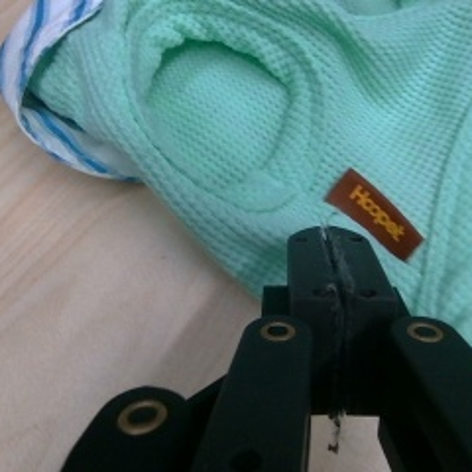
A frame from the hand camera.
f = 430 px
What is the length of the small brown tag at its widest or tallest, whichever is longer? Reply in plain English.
The estimated length of the small brown tag is 27 mm.
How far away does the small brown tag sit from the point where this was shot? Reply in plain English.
The distance from the camera to the small brown tag is 116 mm.
